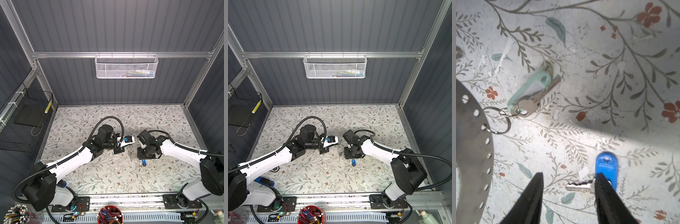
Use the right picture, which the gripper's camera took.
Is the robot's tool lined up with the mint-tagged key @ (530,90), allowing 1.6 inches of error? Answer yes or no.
no

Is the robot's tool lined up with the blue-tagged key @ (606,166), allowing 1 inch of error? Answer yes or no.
no

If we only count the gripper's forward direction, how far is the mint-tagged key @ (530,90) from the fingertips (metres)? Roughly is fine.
Around 0.06 metres to go.

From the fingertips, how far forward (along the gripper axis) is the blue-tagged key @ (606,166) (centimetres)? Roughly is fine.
Roughly 3 centimetres.

